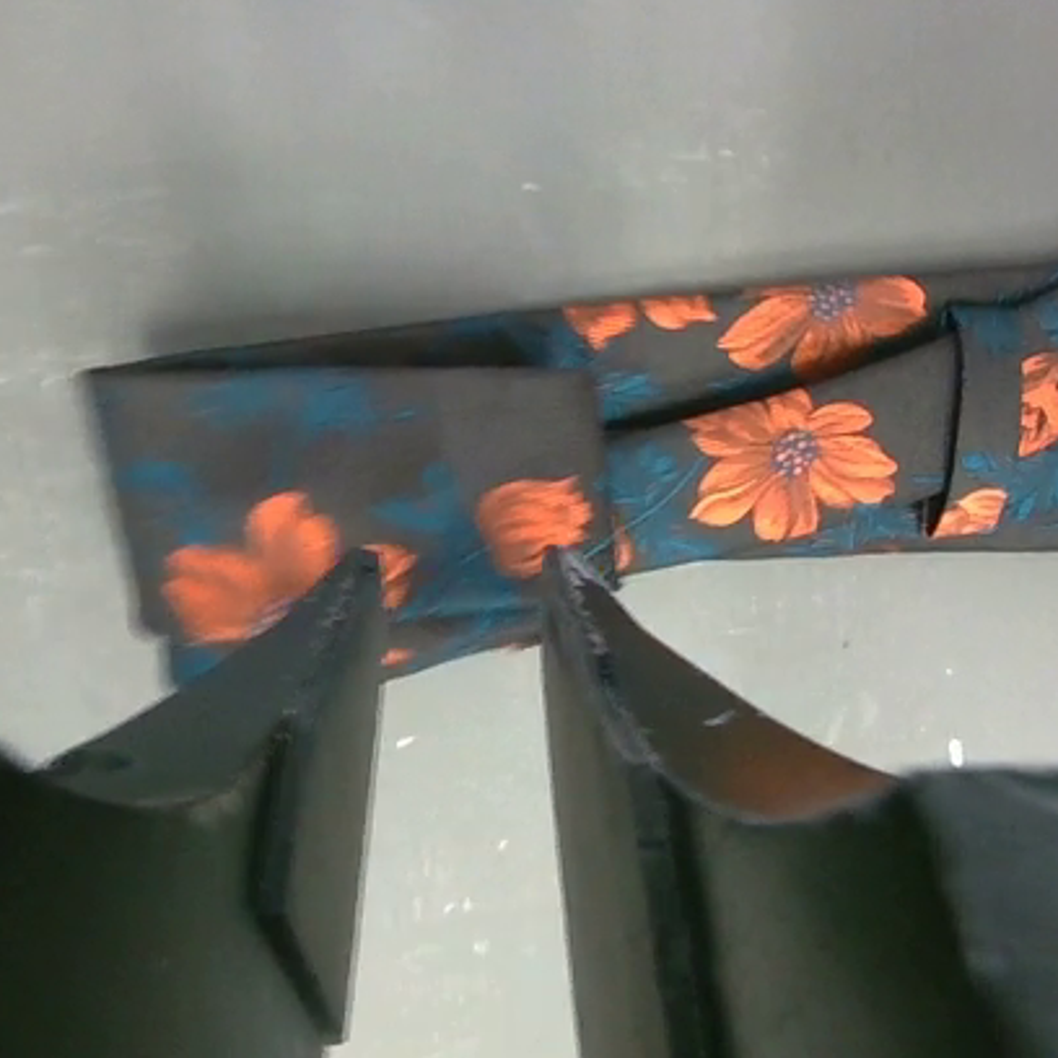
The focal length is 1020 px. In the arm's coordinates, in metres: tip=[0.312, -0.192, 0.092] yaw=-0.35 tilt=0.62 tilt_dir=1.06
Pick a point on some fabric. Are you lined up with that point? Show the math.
Fabric: at (1012, 408)
Going straight down, the gripper lands at: (440, 506)
Error right in the picture ≈ 0.122 m
Error up in the picture ≈ 0.008 m
Picture right, in the arm's axes = (cos(yaw), sin(yaw)) = (cos(-0.35), sin(-0.35)) = (0.939, -0.343)
Picture up, in the arm's axes = (-sin(yaw), cos(yaw)) = (0.343, 0.939)
Move = error right · picture right + error up · picture up = 0.122 · (0.939, -0.343) + 0.008 · (0.343, 0.939) = (0.117, -0.034) m
Goal = tip + move = (0.312, -0.192) + (0.117, -0.034) = (0.429, -0.226) m
Distance to move = √(0.117² + (-0.034)²) = 0.122 m
Lined up (within 0.02 m)? 0.122 ≥ 0.02, so no
